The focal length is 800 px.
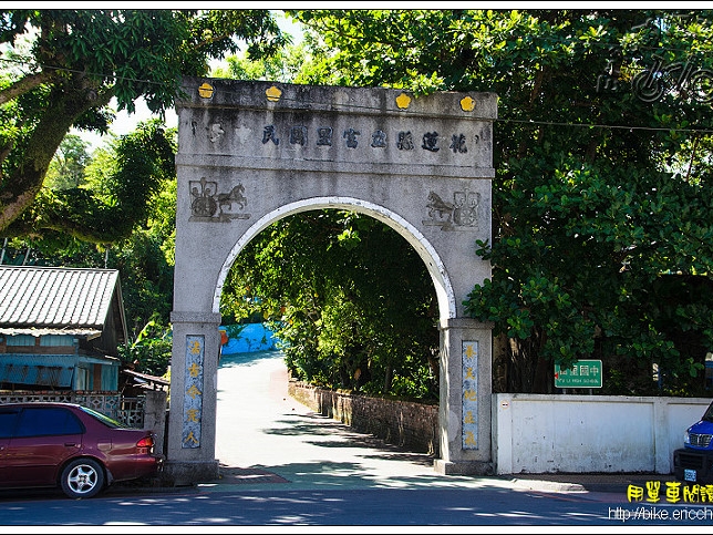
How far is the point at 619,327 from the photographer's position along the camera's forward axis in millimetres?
13873

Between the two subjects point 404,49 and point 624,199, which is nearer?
point 624,199

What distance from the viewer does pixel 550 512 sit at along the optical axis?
33.8 feet

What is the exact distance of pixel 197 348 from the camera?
44.9 feet

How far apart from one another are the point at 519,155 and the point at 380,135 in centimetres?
360

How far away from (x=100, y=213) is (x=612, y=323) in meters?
10.2

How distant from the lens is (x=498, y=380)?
682 inches

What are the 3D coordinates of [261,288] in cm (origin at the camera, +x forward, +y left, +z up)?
(2049, 243, -54)

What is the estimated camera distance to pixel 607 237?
43.6 feet

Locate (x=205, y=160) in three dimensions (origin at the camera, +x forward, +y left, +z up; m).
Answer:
(13.97, 2.64, 1.88)

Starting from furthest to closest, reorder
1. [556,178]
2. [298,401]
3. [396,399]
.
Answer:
[298,401], [396,399], [556,178]

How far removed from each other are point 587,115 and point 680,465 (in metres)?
7.31

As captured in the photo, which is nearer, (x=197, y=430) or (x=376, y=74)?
(x=197, y=430)

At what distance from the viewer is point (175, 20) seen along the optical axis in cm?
1288

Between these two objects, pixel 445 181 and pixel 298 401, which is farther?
pixel 298 401

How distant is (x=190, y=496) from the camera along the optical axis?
11659 millimetres

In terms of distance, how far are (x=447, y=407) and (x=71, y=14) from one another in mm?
8913

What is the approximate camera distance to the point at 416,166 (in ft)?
47.8

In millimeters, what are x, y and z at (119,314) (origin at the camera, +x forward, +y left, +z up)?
(21724, 6439, -1261)

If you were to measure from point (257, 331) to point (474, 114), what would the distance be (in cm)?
4367

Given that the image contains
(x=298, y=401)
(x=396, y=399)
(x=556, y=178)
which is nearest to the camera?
(x=556, y=178)

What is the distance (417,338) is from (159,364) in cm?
1263

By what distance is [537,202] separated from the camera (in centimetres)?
1378
